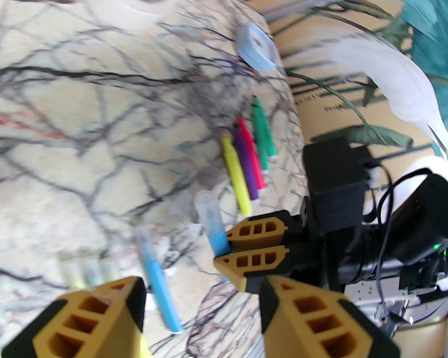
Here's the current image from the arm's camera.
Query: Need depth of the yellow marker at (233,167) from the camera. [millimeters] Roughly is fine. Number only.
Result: 315
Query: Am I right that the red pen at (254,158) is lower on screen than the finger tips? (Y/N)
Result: N
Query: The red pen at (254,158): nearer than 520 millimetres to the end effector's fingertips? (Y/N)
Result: Y
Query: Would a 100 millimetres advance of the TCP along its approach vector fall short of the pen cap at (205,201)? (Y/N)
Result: N
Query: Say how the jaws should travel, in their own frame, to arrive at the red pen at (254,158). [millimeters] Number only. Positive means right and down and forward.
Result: [93, 59, 255]
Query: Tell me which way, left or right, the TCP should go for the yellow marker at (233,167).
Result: right
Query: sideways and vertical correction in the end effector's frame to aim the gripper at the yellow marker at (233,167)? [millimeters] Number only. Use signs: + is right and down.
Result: [56, 56]
